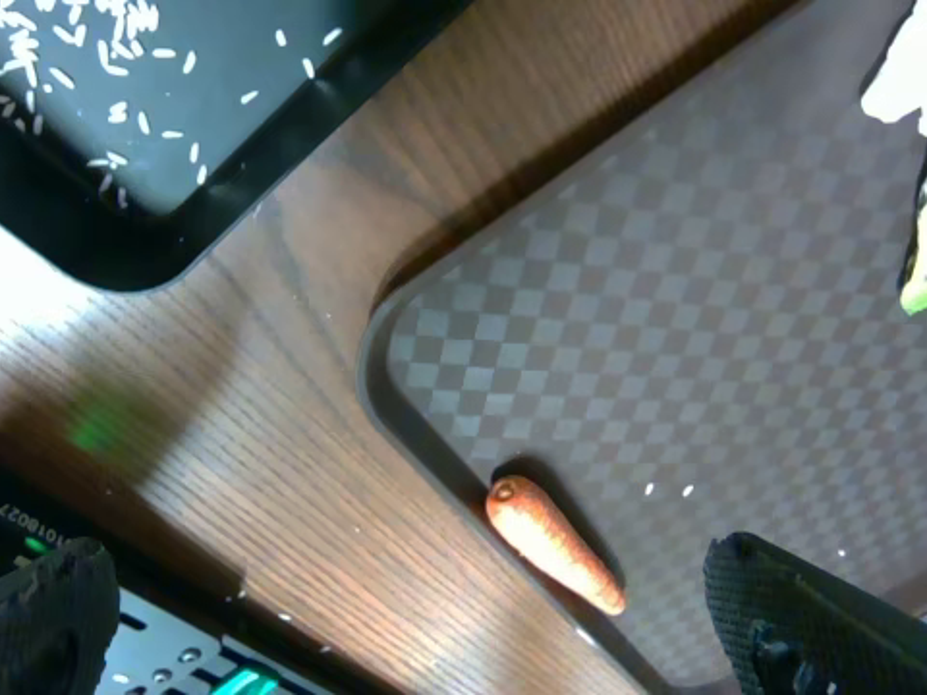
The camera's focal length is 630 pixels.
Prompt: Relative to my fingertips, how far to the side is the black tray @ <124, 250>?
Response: About 0.088 meters to the left.

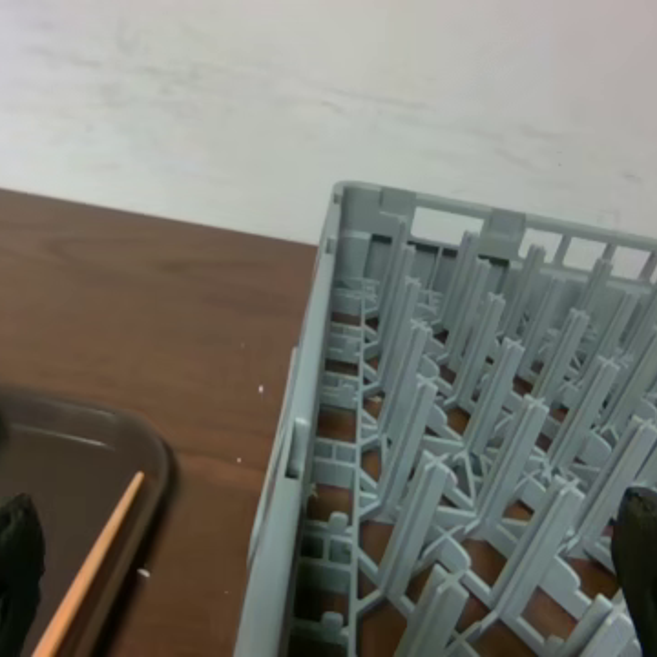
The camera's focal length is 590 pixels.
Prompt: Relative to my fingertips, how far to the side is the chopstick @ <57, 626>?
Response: About 0.102 meters to the left.

